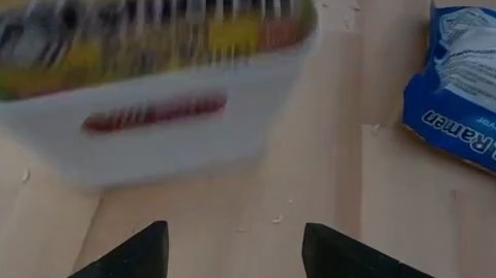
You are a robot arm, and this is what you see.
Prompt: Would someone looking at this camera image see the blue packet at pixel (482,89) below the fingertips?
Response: no

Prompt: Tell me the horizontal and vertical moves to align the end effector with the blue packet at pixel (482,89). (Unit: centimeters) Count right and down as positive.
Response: [+13, -4]

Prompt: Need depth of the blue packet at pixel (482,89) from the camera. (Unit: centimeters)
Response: 17

